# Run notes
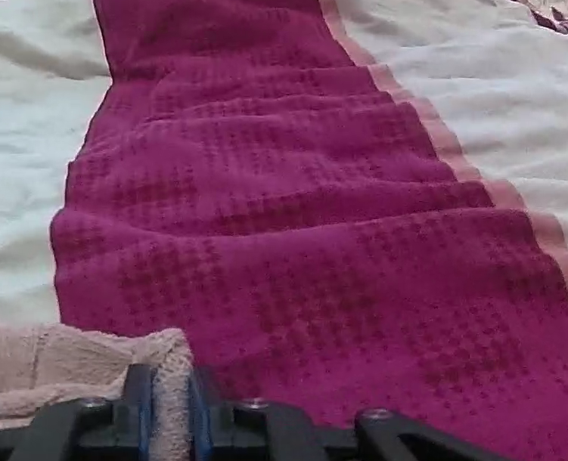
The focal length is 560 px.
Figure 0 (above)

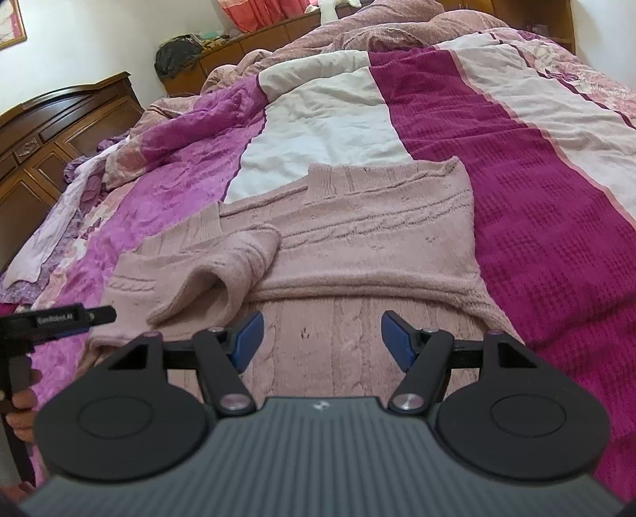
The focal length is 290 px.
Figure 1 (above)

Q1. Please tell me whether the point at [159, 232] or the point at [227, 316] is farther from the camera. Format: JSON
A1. {"value": "point at [159, 232]"}

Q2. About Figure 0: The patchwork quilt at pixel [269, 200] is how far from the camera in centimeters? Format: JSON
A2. {"value_cm": 22.9}

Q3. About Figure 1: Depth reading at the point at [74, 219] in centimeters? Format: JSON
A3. {"value_cm": 66.8}

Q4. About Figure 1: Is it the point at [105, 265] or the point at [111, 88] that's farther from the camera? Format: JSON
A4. {"value": "point at [111, 88]"}

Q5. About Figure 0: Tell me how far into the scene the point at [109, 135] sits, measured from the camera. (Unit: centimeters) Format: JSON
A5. {"value_cm": 30.8}

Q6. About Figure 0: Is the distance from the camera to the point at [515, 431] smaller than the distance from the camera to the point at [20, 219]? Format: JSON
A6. {"value": true}

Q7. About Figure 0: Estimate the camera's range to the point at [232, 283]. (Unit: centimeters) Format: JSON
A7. {"value_cm": 18.9}

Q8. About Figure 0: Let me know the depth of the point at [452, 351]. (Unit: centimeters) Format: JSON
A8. {"value_cm": 16.9}

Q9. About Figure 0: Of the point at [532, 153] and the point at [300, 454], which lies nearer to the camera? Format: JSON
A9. {"value": "point at [300, 454]"}

